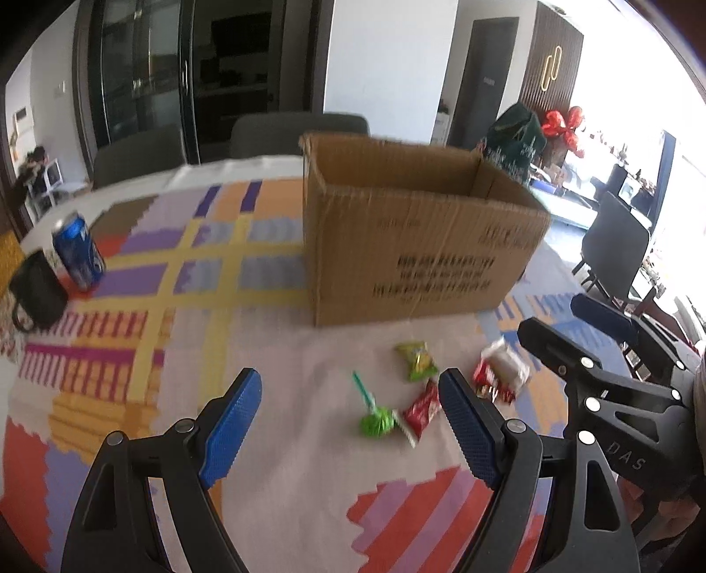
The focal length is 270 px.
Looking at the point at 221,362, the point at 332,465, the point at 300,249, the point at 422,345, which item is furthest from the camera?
the point at 300,249

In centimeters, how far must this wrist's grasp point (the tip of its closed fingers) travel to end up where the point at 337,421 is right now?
10.6

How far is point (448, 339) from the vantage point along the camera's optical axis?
0.917ft

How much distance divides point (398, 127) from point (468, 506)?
60.25 inches

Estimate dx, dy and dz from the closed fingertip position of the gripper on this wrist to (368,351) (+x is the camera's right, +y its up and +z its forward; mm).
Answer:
(19, -16, 130)

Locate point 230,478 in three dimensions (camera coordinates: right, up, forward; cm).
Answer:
(-9.4, -14.2, 16.5)

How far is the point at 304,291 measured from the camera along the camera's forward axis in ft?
1.000

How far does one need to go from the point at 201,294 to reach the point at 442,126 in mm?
3664

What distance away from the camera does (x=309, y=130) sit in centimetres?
59.9

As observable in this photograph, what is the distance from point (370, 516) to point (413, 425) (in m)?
0.084

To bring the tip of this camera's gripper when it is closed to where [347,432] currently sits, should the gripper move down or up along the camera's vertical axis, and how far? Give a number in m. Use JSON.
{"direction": "down", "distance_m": 0.075}

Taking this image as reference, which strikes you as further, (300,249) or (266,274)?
(300,249)

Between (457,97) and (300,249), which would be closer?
(300,249)

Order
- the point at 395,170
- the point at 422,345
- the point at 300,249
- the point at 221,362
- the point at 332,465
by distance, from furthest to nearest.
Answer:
the point at 300,249 → the point at 395,170 → the point at 422,345 → the point at 221,362 → the point at 332,465

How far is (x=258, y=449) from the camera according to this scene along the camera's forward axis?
0.611 ft

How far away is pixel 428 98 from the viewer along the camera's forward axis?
1087 mm

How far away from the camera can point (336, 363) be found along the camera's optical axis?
248mm

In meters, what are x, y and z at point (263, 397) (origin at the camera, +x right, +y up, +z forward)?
(-0.075, -0.085, 0.217)

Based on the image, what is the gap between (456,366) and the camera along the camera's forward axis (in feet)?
0.845

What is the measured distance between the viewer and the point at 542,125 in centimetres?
166.4

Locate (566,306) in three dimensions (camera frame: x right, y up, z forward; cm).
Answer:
(35.6, -1.0, 34.0)

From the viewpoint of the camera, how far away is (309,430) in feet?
0.667

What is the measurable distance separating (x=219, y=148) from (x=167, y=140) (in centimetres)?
257.2

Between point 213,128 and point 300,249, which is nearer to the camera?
point 300,249

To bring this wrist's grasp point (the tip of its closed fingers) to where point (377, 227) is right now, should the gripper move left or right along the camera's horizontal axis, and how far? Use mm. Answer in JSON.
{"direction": "right", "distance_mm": 20}

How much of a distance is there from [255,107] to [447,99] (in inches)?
96.09

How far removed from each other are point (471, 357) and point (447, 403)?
0.186 m
